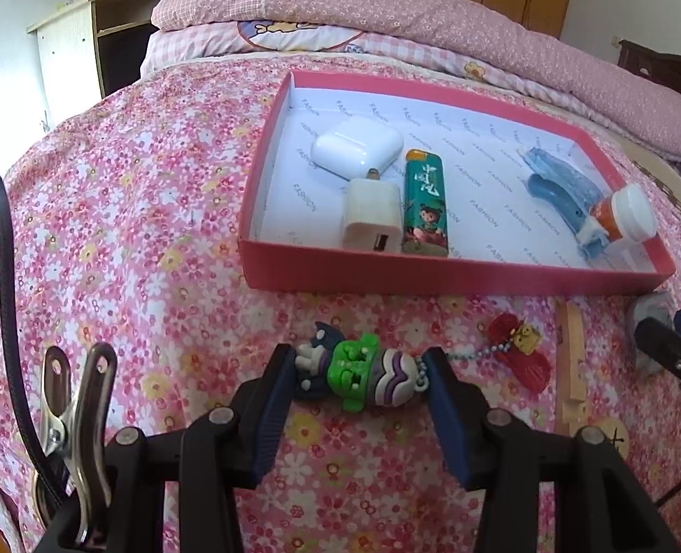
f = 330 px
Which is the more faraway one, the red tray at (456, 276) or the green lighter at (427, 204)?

The green lighter is further away.

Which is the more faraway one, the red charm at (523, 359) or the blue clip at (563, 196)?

The blue clip is further away.

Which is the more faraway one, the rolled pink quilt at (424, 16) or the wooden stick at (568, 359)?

The rolled pink quilt is further away.

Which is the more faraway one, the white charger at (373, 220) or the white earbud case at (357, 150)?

The white earbud case is further away.

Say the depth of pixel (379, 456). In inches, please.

The depth is 4.3in.

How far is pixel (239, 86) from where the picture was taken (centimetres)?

Depth: 32.1cm.

